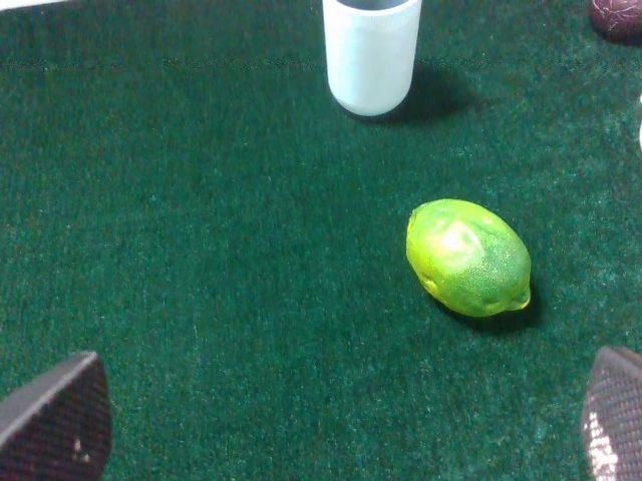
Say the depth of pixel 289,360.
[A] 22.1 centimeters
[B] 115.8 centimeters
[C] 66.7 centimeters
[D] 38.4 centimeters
[D]
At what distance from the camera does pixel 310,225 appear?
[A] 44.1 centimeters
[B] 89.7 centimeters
[A]
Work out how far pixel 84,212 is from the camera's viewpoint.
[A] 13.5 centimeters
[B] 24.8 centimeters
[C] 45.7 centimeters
[C]
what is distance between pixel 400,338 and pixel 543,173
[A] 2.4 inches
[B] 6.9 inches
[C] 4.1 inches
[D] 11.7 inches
[B]
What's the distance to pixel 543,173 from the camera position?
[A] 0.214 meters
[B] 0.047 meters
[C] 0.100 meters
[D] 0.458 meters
[D]
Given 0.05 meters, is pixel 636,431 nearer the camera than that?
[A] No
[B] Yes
[A]
